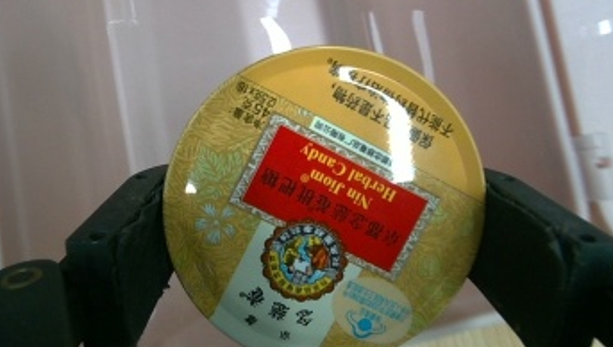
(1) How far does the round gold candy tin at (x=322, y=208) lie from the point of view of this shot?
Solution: Around 8.1 centimeters
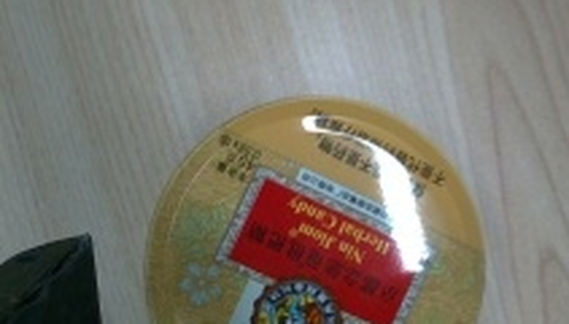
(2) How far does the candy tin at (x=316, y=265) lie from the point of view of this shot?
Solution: Around 11.3 centimeters
